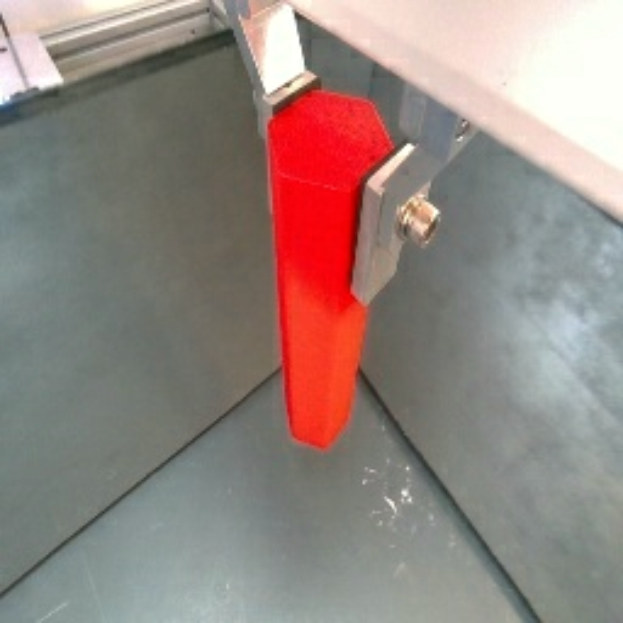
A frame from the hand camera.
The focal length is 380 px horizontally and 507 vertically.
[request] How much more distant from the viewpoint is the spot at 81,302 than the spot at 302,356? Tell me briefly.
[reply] Roughly 0.083 m.
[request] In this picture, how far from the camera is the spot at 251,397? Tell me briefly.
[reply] Depth: 0.352 m.
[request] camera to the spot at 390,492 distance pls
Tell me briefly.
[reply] Its depth is about 0.325 m.
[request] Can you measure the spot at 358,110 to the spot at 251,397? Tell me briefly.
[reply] Approximately 0.246 m.
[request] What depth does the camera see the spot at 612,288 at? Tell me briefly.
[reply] It's roughly 0.273 m from the lens.
